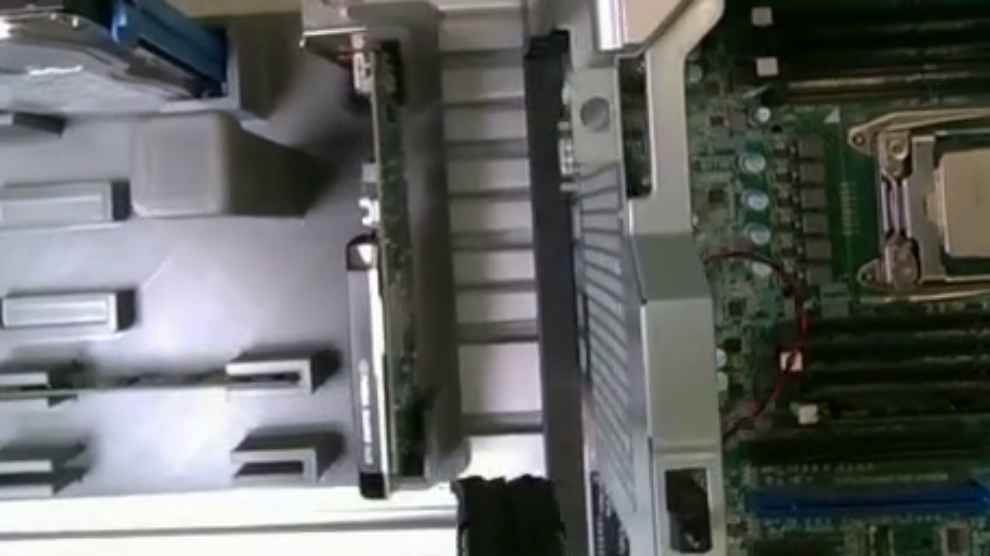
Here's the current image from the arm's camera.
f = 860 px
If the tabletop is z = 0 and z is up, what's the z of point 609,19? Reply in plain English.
Its height is 16.3 cm.
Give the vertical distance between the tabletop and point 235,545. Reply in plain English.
It's 0.0 cm up.
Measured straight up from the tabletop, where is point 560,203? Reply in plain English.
It's 1.7 cm up.
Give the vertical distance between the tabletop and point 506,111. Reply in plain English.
Its height is 0.0 cm.
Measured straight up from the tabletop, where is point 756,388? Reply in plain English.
Its height is 2.0 cm.
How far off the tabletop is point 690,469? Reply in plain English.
Its height is 17.1 cm.
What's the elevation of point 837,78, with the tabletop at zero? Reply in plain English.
Its height is 2.2 cm.
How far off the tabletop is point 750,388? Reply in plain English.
It's 2.0 cm up.
